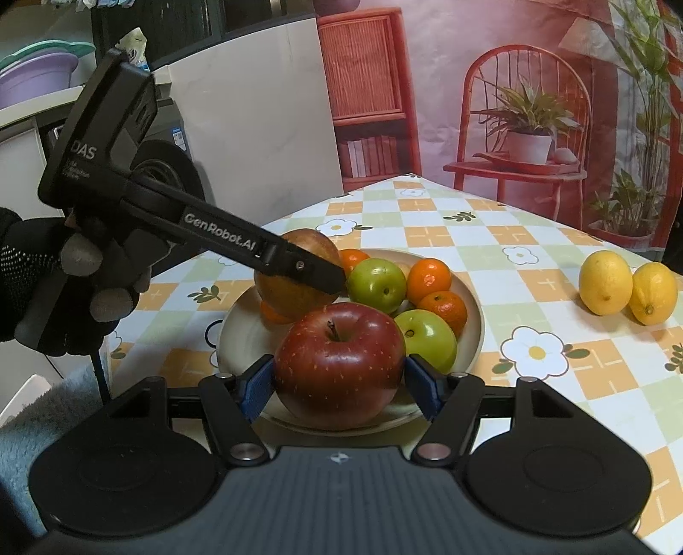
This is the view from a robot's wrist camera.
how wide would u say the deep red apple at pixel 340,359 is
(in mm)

about 52 mm

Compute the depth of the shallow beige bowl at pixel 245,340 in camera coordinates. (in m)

about 0.244 m

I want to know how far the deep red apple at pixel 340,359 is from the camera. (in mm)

about 114 mm

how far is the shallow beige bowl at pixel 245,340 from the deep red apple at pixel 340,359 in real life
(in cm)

about 15.2 cm

